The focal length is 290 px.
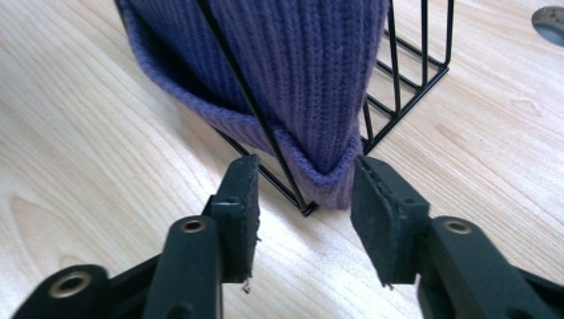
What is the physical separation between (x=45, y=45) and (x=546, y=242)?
1.266 feet

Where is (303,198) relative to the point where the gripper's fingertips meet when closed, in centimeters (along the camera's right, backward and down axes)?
(0.5, -6.4, 1.7)

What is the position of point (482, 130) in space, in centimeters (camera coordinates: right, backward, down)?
(13.8, -19.8, -1.9)

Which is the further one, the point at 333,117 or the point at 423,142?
the point at 423,142

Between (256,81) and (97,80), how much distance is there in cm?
19.1

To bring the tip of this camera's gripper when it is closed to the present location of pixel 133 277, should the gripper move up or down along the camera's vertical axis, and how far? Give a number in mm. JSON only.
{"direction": "down", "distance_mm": 18}

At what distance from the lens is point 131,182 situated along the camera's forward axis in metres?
0.19

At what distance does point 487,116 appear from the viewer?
0.20 meters

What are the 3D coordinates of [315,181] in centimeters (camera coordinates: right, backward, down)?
(1.3, -11.0, 0.8)

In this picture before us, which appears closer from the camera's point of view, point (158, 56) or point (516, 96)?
point (158, 56)

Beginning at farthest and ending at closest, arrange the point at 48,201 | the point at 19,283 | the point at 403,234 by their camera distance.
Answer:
1. the point at 48,201
2. the point at 19,283
3. the point at 403,234

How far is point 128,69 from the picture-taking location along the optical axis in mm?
228

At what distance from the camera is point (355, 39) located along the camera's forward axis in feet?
0.23

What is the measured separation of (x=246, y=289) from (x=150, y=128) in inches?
5.02

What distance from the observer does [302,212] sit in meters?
0.17

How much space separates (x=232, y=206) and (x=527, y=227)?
0.617ft

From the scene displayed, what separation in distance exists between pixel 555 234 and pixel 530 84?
11.3 centimetres

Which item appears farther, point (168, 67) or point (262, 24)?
point (168, 67)

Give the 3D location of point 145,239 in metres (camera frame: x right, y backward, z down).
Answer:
(-0.081, -0.171, 0.048)

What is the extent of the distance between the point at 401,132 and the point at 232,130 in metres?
0.12

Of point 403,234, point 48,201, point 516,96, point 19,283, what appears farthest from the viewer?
point 516,96

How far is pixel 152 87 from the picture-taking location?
220mm

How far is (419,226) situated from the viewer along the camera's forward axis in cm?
6.9

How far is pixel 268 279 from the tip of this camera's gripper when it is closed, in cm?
7.9

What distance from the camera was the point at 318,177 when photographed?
108 millimetres

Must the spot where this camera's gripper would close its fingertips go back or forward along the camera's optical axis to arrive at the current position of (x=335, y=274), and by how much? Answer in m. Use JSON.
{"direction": "forward", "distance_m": 0.048}

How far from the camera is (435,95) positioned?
8.32 inches
